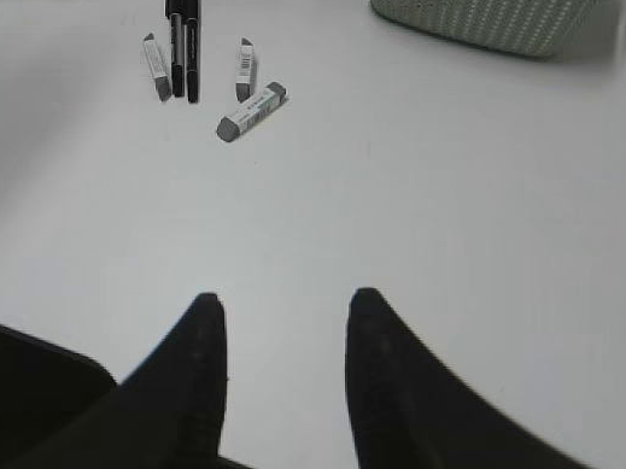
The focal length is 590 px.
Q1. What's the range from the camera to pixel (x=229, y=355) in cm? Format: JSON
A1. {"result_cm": 34.1}

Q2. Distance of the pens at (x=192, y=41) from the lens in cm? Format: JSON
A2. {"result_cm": 47.4}

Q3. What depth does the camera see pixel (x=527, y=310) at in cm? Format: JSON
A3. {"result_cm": 36.3}

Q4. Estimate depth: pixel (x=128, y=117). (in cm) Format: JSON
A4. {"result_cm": 43.6}

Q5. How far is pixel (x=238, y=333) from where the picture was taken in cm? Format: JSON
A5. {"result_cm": 34.8}

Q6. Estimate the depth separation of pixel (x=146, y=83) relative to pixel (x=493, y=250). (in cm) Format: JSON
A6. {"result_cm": 7.0}

